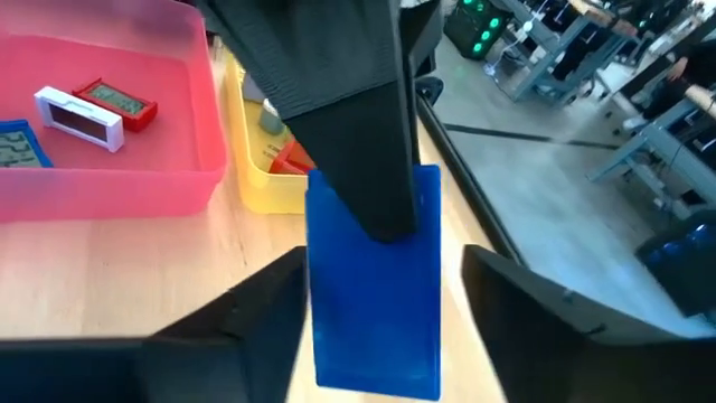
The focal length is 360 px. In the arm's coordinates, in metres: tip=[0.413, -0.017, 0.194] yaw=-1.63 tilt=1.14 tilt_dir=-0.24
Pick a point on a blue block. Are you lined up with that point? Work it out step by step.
Blue block: pixel (375, 302)
Going straight down, the gripper lands at: (391, 262)
Gap right in the picture ≈ -0.007 m
Gap up in the picture ≈ -0.015 m
Picture right, in the arm's axes = (cos(yaw), sin(yaw)) = (cos(-1.63), sin(-1.63)) = (-0.059, -0.998)
Picture up, in the arm's axes = (-sin(yaw), cos(yaw)) = (0.998, -0.059)
Move = gap right × picture right + gap up × picture up = -0.007 × (-0.059, -0.998) + (-0.015) × (0.998, -0.059) = (-0.015, 0.008) m
New position = tip + move = (0.413, -0.017) + (-0.015, 0.008) = (0.398, -0.009) m
Distance to move = √((-0.015)² + 0.008²) = 0.017 m
Lined up (within 0.02 m)? 0.017 < 0.02, so yes
